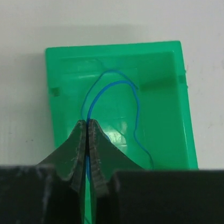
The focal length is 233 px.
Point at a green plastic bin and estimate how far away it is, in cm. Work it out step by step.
Location: (173, 101)
Opposite edges: (50, 111), (188, 104)
Span in the image = sqrt((188 - 50)^2 + (111 - 104)^2) = 138 px
Physical span: about 12.0 cm
Depth = focal length * physical span / span in the image = 233 * 12.0 / 138 = 20.3 cm
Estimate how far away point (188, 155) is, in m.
0.200
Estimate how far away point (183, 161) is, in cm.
20.5
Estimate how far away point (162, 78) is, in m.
0.223
